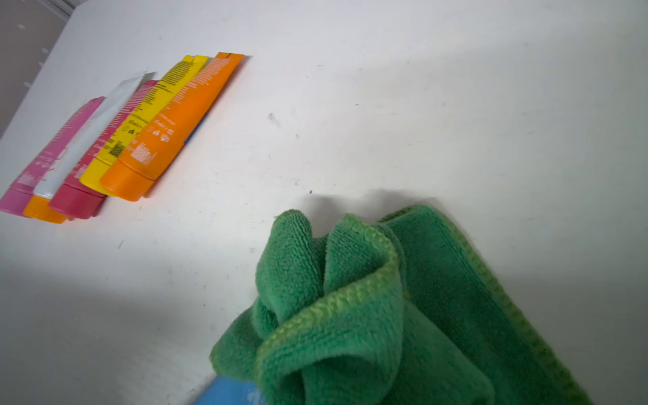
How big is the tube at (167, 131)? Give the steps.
Actual size ~ 12.6 cm
Edge pixels: (115, 195), (233, 53)
Size in the image = sqrt((233 - 115)**2 + (195 - 53)**2) = 185 px
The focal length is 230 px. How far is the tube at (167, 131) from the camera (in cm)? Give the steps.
Distance = focal length * actual size / size in the image = 230 * 12.6 / 185 = 15.7 cm
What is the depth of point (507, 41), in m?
0.105
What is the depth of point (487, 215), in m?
0.096
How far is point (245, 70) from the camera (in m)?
0.161
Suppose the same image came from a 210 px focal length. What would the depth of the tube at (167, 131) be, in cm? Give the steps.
Distance = focal length * actual size / size in the image = 210 * 12.6 / 185 = 14.3 cm
